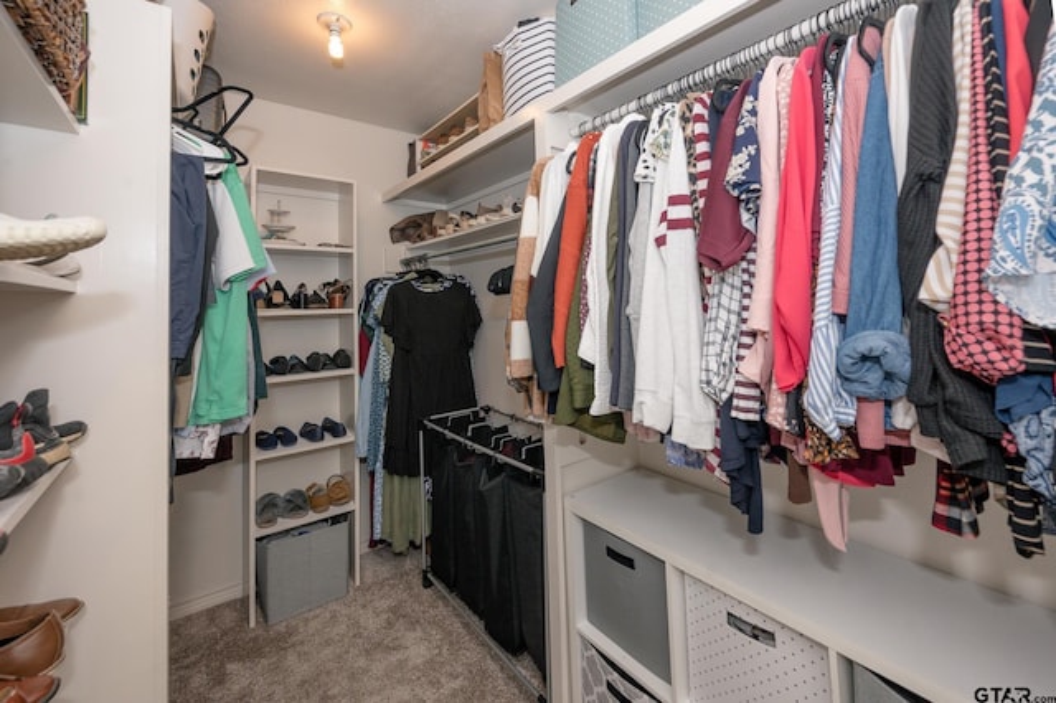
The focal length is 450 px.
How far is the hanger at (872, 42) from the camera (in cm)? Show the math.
Endpoints: (872, 16), (867, 64)
True span ≈ 7.8 cm
Apparent span = sqrt((872 - 867)^2 + (64 - 16)^2) = 48 px
Depth = focal length * true span / apparent span = 450 * 7.8 / 48 = 73.1 cm
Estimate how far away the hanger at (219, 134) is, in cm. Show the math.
Endpoints: (171, 110), (246, 110)
True span ≈ 21.7 cm
Apparent span = 246 - 171 = 75 px
Depth = focal length * true span / apparent span = 450 * 21.7 / 75 = 130.2 cm
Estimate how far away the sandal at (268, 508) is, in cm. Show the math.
Endpoints: (268, 492), (268, 526)
True span ≈ 16.5 cm
Apparent span = 526 - 492 = 34 px
Depth = focal length * true span / apparent span = 450 * 16.5 / 34 = 218.4 cm
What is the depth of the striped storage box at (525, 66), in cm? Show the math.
Endpoints: (523, 20), (523, 108)
True span ≈ 30.5 cm
Apparent span = 108 - 20 = 88 px
Depth = focal length * true span / apparent span = 450 * 30.5 / 88 = 156.0 cm
